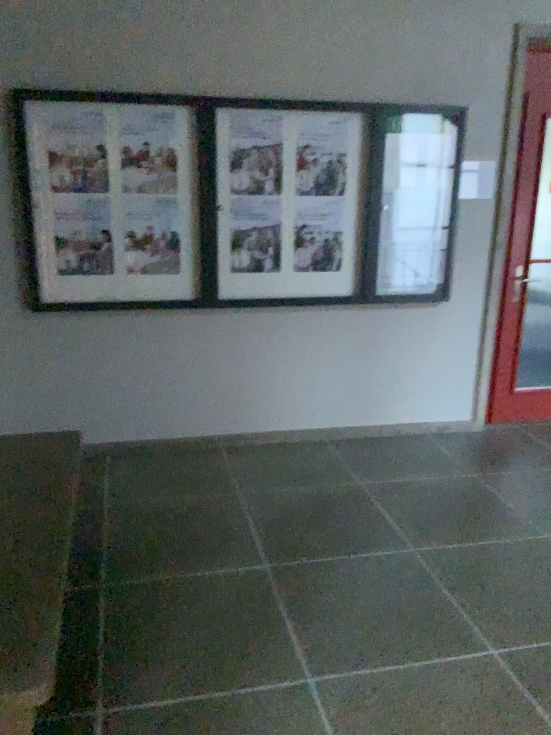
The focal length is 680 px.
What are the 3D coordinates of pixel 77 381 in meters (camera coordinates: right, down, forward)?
(-1.14, 0.08, 3.89)

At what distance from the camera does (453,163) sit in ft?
13.3

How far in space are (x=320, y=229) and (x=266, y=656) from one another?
246cm

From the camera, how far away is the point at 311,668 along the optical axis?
7.47 feet

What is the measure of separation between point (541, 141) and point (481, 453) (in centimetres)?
196

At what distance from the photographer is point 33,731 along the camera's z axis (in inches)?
75.6

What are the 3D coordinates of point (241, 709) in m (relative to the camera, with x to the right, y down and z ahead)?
(-0.11, 1.07, 2.10)

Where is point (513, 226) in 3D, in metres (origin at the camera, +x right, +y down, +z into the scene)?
(1.49, -0.89, 4.24)

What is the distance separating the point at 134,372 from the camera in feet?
13.0

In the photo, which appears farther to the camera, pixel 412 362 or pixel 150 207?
pixel 412 362

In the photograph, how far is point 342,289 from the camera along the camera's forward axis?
409 centimetres

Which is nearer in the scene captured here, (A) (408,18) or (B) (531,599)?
(B) (531,599)

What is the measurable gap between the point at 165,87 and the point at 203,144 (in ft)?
1.12

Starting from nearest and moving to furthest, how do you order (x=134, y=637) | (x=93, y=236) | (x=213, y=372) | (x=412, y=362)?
(x=134, y=637) < (x=93, y=236) < (x=213, y=372) < (x=412, y=362)

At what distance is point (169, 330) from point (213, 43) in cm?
156

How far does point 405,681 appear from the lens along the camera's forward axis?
2231 millimetres

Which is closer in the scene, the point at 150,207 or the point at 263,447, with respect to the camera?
the point at 150,207

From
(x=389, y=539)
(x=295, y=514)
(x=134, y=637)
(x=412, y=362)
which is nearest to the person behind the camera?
(x=134, y=637)

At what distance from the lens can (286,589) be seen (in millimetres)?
2722

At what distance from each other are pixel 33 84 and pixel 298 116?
54.8 inches

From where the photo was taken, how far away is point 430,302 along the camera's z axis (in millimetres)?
4253

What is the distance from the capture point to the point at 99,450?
4.00m

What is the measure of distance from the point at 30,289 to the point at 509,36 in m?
3.08
